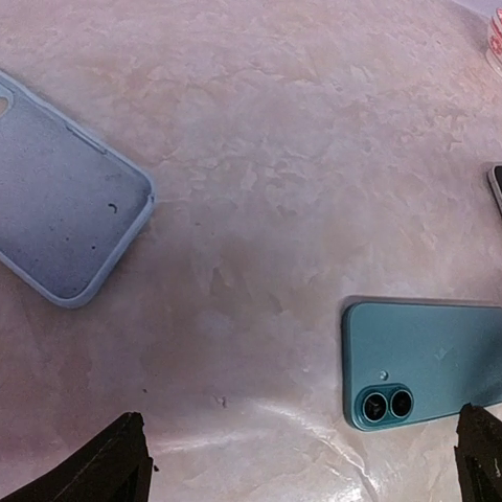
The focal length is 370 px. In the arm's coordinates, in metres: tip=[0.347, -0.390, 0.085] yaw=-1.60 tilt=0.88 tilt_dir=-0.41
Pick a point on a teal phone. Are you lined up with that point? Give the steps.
Teal phone: at (417, 361)
Spot straight below the gripper: (234, 412)
Error right in the image ≈ 0.105 m
Error up in the image ≈ 0.022 m
Image right, in the arm's axes = (cos(yaw), sin(yaw)) = (cos(-1.60), sin(-1.60)) = (-0.029, -1.000)
Image up, in the arm's axes = (-sin(yaw), cos(yaw)) = (1.000, -0.029)
Move = error right × image right + error up × image up = 0.105 × (-0.029, -1.000) + 0.022 × (1.000, -0.029) = (0.019, -0.106) m
Goal = tip + move = (0.347, -0.390) + (0.019, -0.106) = (0.366, -0.496) m
Length of the move = √(0.019² + (-0.106)²) = 0.108 m
Lined up (within 0.02 m)? 0.108 ≥ 0.02, so no
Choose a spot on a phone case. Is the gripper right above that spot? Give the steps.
Phone case: at (55, 203)
Spot straight below the gripper: (234, 412)
Error right in the image ≈ -0.095 m
Error up in the image ≈ 0.091 m
Image right, in the arm's axes = (cos(yaw), sin(yaw)) = (cos(-1.60), sin(-1.60)) = (-0.029, -1.000)
Image up, in the arm's axes = (-sin(yaw), cos(yaw)) = (1.000, -0.029)
Move = error right × image right + error up × image up = -0.095 × (-0.029, -1.000) + 0.091 × (1.000, -0.029) = (0.094, 0.092) m
Goal = tip + move = (0.347, -0.390) + (0.094, 0.092) = (0.441, -0.298) m
Length of the move = √(0.094² + 0.092²) = 0.132 m
Lined up (within 0.02 m)? 0.132 ≥ 0.02, so no
